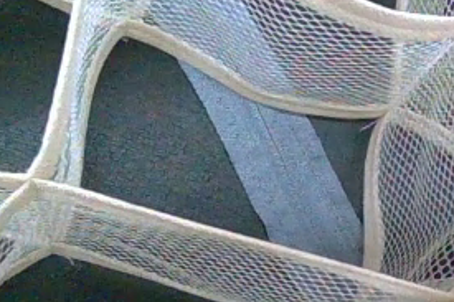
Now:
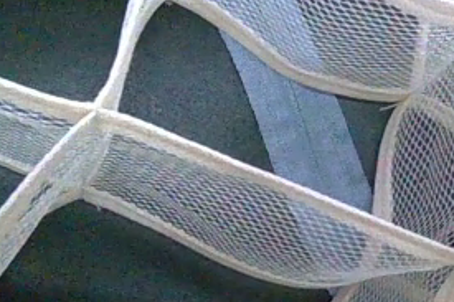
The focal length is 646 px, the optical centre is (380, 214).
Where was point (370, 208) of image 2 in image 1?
[358, 234]
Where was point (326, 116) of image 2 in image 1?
[299, 139]
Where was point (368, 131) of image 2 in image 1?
[348, 150]
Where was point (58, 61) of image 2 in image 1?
[14, 110]
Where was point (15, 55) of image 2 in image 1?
out of view
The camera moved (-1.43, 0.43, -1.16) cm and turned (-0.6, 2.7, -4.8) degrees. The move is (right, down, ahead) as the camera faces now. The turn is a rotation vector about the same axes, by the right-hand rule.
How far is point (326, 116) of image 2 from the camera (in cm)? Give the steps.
In image 1: (299, 139)
Lens distortion: small
Corrected for the turn = (299, 139) rotated by (0.6, -2.7, 4.8) degrees = (275, 124)
Shift in x = 275 − 326 = -51 px
Pixels from centre = 275 − 380 = -105 px
Depth = (focal length × move right − pixels from centre × move ahead) / shift = (646 × (-1.43) − (-105) × (-1.16)) / (-51) = (-923.78 − 121.8) / (-51) = -1045.58 / (-51) = 20.5 cm
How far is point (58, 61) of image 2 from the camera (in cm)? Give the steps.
In image 1: (14, 110)
Lens distortion: small
Corrected for the turn = (14, 110) rotated by (0.6, -2.7, 4.8) degrees = (-17, 68)
Shift in x = -17 − 58 = -75 px
Pixels from centre = -17 − 380 = -397 px
Depth = (focal length × move right − pixels from centre × move ahead) / shift = (646 × (-1.43) − (-397) × (-1.16)) / (-75) = (-923.78 − 460.52) / (-75) = -1384.3 / (-75) = 18.5 cm
